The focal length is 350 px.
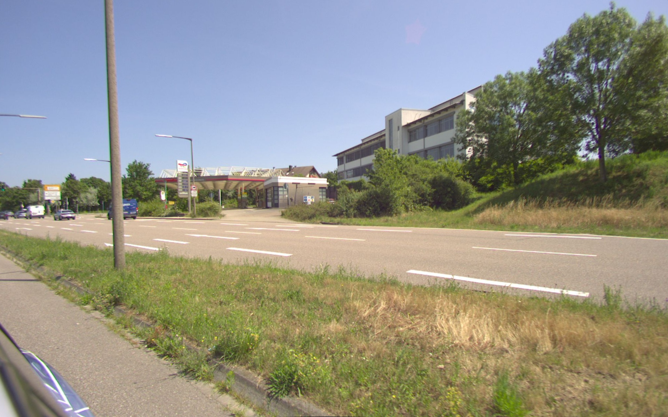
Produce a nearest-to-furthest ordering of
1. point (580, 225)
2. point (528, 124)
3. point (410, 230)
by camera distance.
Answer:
point (580, 225)
point (410, 230)
point (528, 124)

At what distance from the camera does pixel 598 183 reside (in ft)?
67.8

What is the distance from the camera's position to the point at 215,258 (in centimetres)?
1038

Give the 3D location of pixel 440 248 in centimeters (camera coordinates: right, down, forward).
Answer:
(328, 119, 1020)

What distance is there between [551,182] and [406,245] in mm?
17656

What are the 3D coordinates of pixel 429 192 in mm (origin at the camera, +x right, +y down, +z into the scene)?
(8499, -1216, 29188)

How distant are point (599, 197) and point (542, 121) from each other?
545 centimetres

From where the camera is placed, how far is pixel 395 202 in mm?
25872

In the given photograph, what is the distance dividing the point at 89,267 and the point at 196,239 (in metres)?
8.58

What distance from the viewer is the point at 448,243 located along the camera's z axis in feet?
37.2

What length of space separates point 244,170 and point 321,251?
51.0m

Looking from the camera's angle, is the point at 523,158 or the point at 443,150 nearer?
the point at 523,158

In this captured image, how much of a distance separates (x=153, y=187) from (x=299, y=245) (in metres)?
57.9

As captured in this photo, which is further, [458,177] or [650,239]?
[458,177]

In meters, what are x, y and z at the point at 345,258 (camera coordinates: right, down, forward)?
(0.45, 1.32, 9.27)

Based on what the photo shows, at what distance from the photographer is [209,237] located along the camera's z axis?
1711 cm

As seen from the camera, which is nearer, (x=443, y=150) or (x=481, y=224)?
(x=481, y=224)

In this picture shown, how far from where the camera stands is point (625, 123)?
57.7 feet

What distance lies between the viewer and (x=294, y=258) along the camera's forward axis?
9.70 metres

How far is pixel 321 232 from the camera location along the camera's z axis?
17.5 m

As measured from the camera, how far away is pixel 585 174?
74.5 feet

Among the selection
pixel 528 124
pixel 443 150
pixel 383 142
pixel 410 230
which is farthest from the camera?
pixel 383 142

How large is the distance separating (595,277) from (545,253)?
268cm
